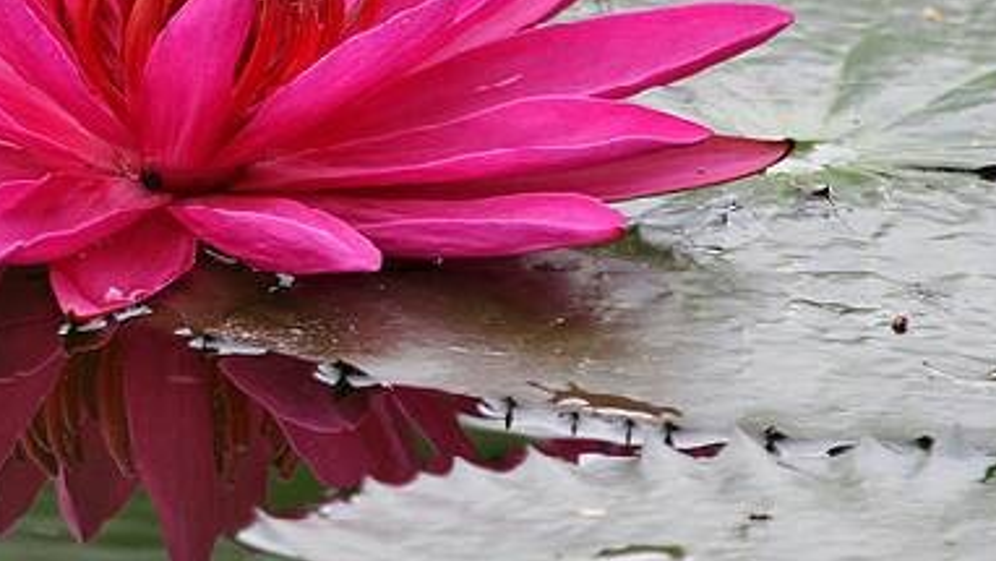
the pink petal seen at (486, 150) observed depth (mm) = 703
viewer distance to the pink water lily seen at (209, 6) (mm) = 676
